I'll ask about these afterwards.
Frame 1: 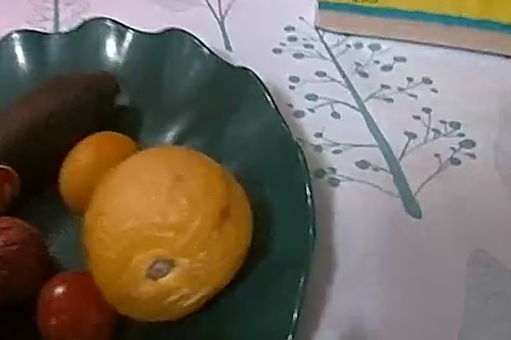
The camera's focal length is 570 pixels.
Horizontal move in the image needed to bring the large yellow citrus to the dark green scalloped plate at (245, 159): right.
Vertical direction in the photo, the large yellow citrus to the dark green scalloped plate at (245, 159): up.
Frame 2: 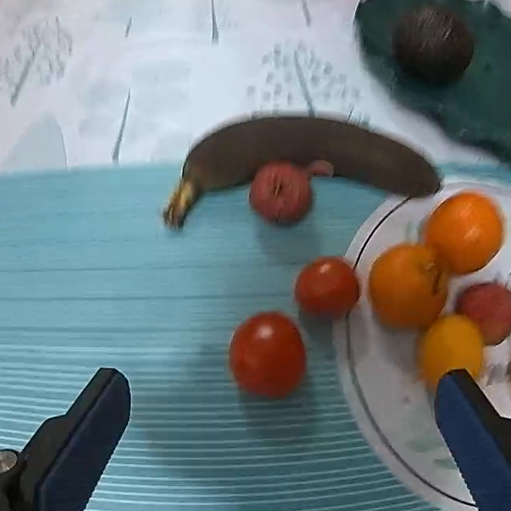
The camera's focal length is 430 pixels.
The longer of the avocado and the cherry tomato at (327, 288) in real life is the avocado.
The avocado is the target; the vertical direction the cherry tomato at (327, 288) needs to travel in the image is up.
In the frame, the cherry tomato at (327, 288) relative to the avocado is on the left.
